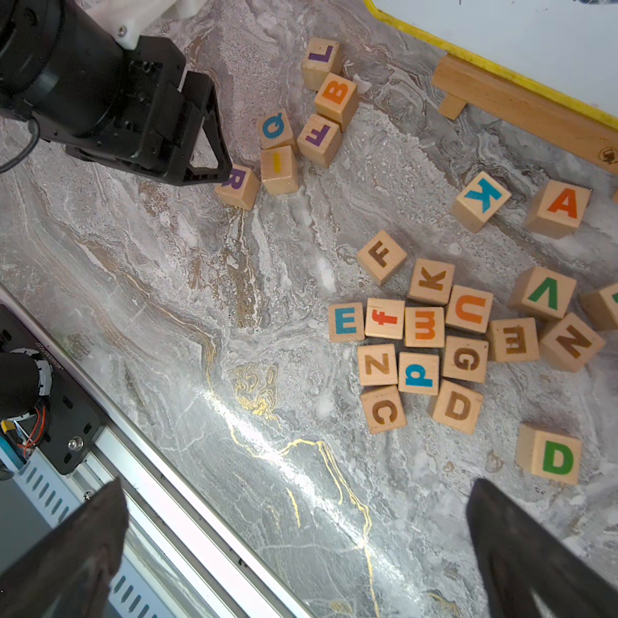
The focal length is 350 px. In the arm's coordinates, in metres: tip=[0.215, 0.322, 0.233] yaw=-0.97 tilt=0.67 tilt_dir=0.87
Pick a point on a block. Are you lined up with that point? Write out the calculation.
Block: pixel (547, 456)
Where the gripper would land if lowered straight down: (344, 411)
Gap right in the image: about 0.143 m
Gap up in the image: about -0.021 m
Image right, in the arm's axes = (cos(yaw), sin(yaw)) = (cos(-0.97), sin(-0.97)) = (0.565, -0.825)
Image up, in the arm's axes = (-sin(yaw), cos(yaw)) = (0.825, 0.565)
Move = gap right * image right + gap up * image up = 0.143 * (0.565, -0.825) + (-0.021) * (0.825, 0.565) = (0.063, -0.130) m
Target = tip + move = (0.215, 0.322) + (0.063, -0.130) = (0.278, 0.192) m
Distance to move = sqrt(0.063^2 + (-0.130)^2) = 0.144 m
Lined up (within 0.02 m)? 0.144 >= 0.02, so no
